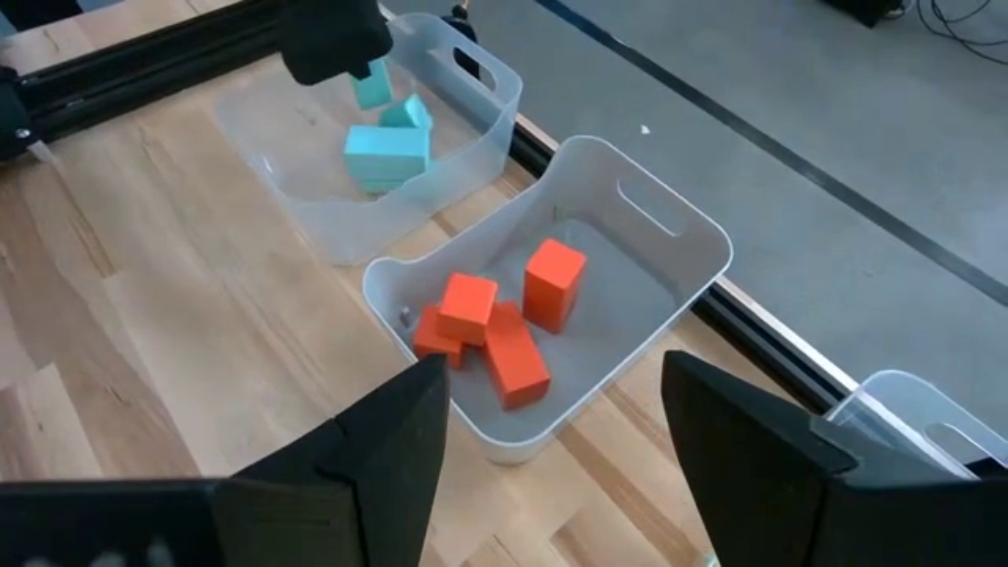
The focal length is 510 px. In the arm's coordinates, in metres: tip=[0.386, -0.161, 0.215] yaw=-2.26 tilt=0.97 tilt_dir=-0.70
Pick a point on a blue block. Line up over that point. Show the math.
Blue block: pixel (407, 115)
Where the gripper would land: (526, 539)
Gap right in the image: about -0.098 m
Gap up in the image: about 0.308 m
Image right, in the arm's axes = (cos(yaw), sin(yaw)) = (cos(-2.26), sin(-2.26)) = (-0.636, -0.772)
Image up, in the arm's axes = (-sin(yaw), cos(yaw)) = (0.772, -0.636)
Move = gap right * image right + gap up * image up = -0.098 * (-0.636, -0.772) + 0.308 * (0.772, -0.636) = (0.300, -0.120) m
Goal = tip + move = (0.386, -0.161) + (0.300, -0.120) = (0.686, -0.281) m
Distance to move = sqrt(0.300^2 + (-0.120)^2) = 0.323 m
Lined up to begin with (within 0.02 m)? 0.323 >= 0.02, so no
